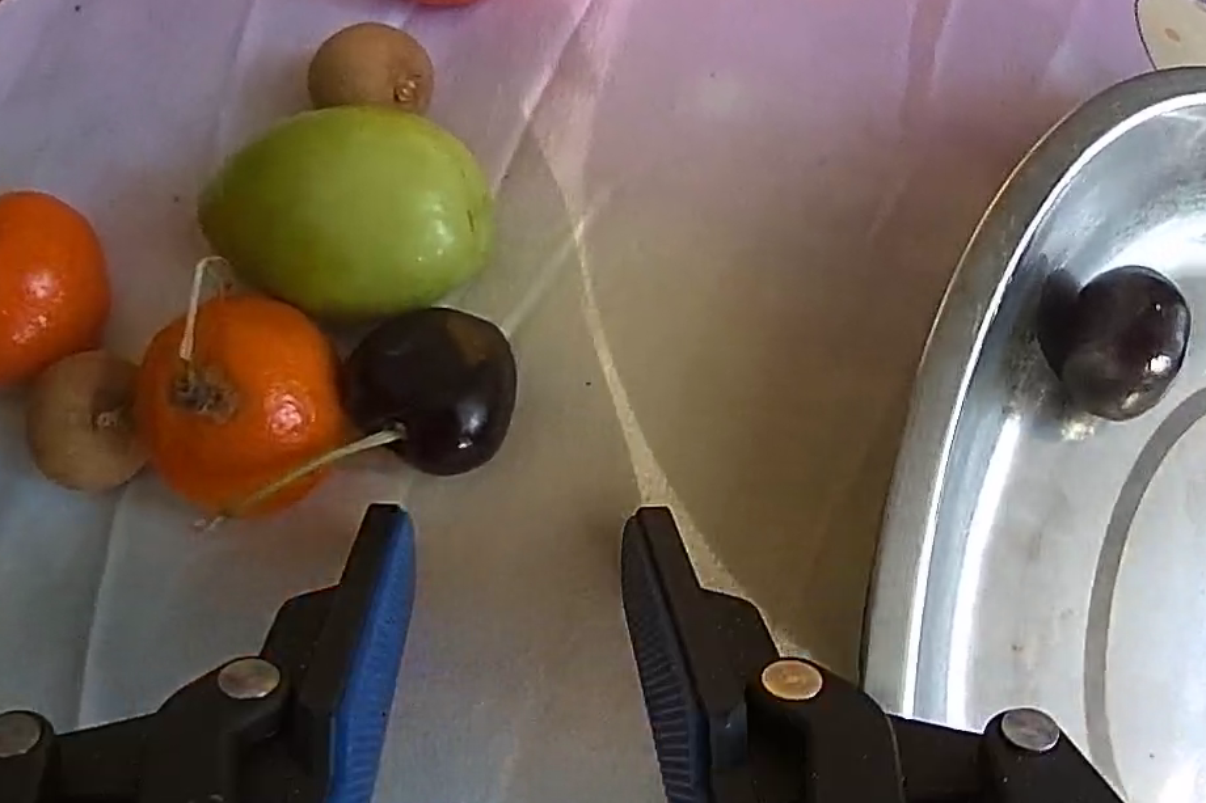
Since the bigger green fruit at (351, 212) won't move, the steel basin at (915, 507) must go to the left in the image to meet it.
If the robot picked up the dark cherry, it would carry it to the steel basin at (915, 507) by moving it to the right in the frame.
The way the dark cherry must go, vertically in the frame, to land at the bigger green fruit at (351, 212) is up.
